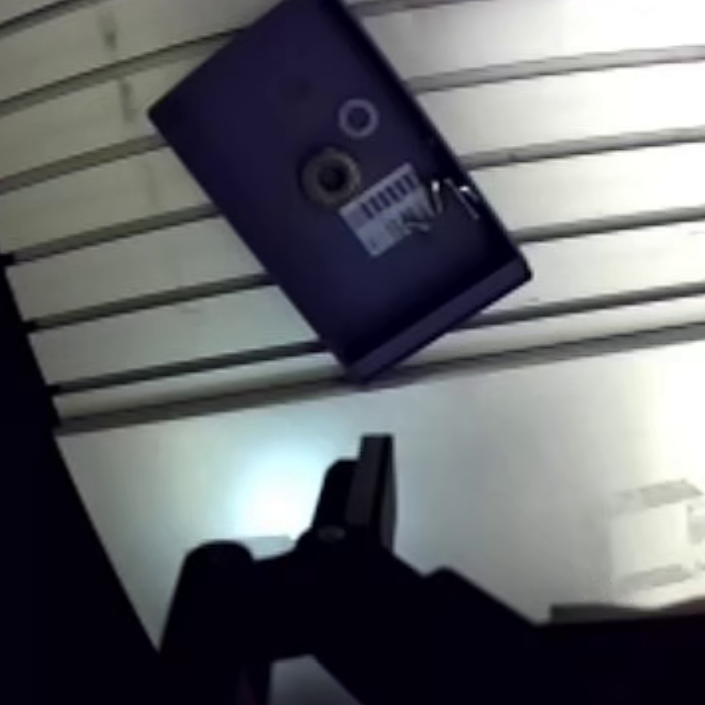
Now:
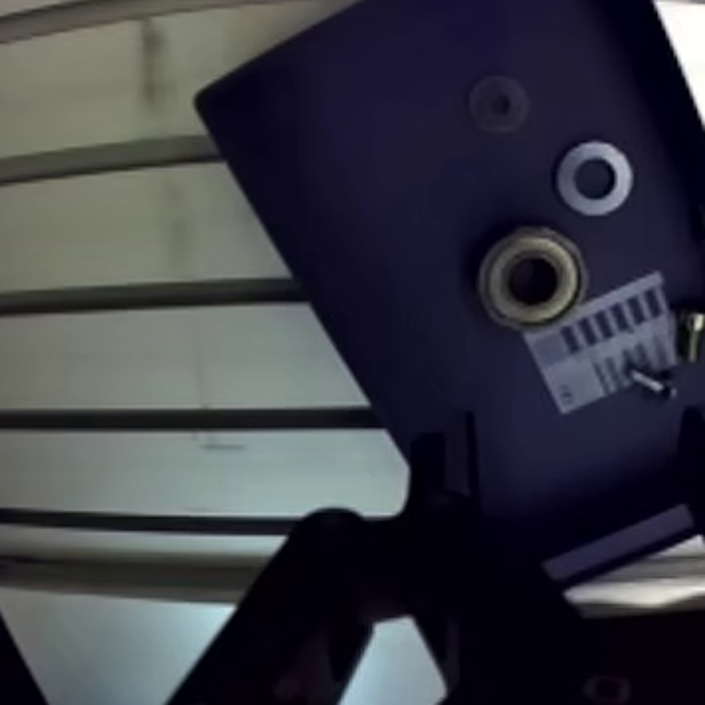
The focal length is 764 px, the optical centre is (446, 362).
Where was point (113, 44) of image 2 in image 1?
[105, 92]
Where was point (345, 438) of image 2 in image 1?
[258, 293]
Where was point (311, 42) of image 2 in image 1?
[202, 76]
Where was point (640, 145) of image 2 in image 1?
[379, 96]
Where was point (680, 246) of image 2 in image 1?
[415, 145]
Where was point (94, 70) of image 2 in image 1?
[96, 108]
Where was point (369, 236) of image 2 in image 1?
[247, 171]
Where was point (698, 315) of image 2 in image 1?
[434, 182]
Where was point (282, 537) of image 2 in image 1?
[237, 366]
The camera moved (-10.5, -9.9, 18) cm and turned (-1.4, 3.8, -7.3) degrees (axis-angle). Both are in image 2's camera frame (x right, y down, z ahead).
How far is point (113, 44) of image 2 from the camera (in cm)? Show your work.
Match in image 1: (105, 92)
Lens distortion: too large to triangulate
Depth ≈ 21.2 cm
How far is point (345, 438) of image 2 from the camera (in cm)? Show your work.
Match in image 1: (258, 293)
Lens distortion: small
Without the rotation = (258, 293) rotated by (1.4, -3.8, 7.3) degrees = (215, 246)
Disparity in y = 246 - 438 = -192 px
Pixels from centre = 246 - 362 = -116 px
Depth = (focal length * move down - pixels from centre * move ahead) / disparity = (764 * (-9.9) - (-116) * 18) / (-192) = (-7563.6 - (-2088)) / (-192) = -5475.6 / (-192) = 28.5 cm
